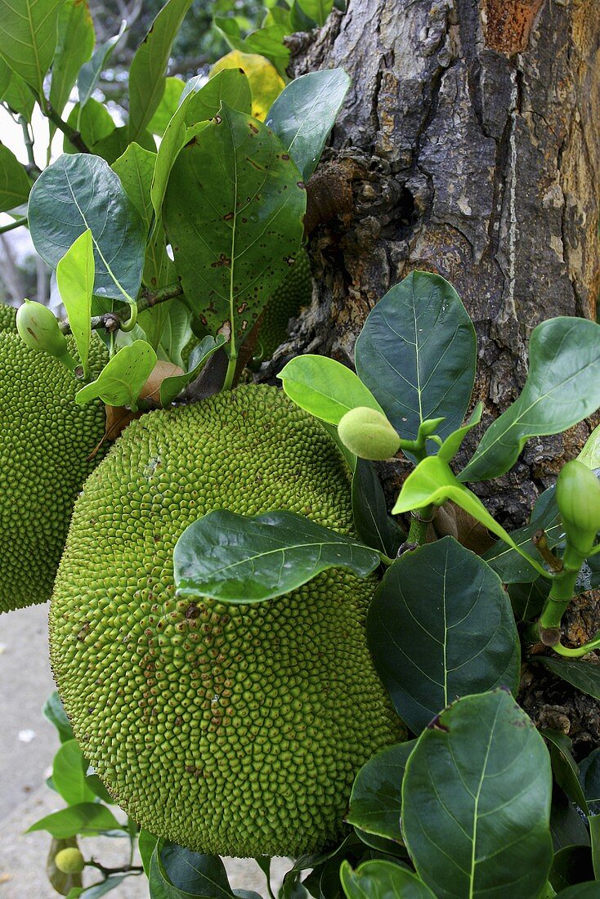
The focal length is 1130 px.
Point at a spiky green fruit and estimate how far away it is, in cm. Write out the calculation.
Location: (212, 663)
Edge pixels: (184, 407), (244, 853)
Apparent size = √((244 - 184)² + (853 - 407)²) = 450 px
Physical size ≈ 30.6 cm
Distance = focal length × physical size / apparent size = 1130 × 30.6 / 450 = 76.8 cm
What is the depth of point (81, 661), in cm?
78.2
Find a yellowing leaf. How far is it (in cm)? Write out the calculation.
Location: (257, 78)
Edge pixels: (230, 52), (274, 100)
Apparent size = √((274 - 230)² + (100 - 52)²) = 65 px
Physical size ≈ 6.5 cm
Distance = focal length × physical size / apparent size = 1130 × 6.5 / 65 = 113.0 cm
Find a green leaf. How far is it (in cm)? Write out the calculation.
Location: (233, 221)
Edge pixels: (222, 73), (230, 356)
Apparent size = √((230 - 222)² + (356 - 73)²) = 283 px
Physical size ≈ 21.5 cm
Distance = focal length × physical size / apparent size = 1130 × 21.5 / 283 = 85.8 cm
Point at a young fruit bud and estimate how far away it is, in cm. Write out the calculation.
Location: (42, 332)
Edge pixels: (20, 306), (73, 368)
Apparent size = √((73 - 20)² + (368 - 306)²) = 82 px
Physical size ≈ 6.0 cm
Distance = focal length × physical size / apparent size = 1130 × 6.0 / 82 = 82.7 cm
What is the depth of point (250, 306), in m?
0.90
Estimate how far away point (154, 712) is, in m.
0.75
